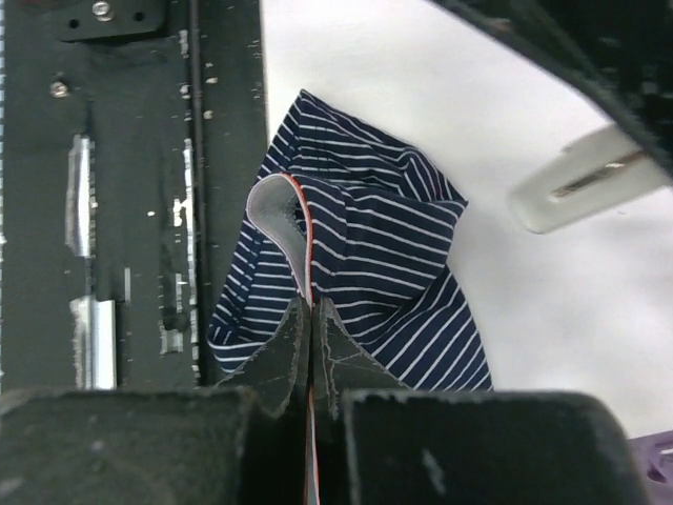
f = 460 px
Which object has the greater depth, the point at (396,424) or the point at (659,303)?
the point at (659,303)
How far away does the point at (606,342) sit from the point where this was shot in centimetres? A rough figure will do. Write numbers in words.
twenty-five centimetres
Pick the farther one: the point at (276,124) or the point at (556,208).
the point at (276,124)
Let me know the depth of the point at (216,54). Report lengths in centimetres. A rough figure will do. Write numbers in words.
twenty-eight centimetres
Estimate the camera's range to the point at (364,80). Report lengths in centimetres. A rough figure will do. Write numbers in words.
twenty-seven centimetres
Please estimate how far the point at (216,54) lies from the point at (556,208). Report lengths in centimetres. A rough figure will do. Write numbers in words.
twenty-three centimetres
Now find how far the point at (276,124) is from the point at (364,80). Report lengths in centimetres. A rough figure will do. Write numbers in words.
six centimetres
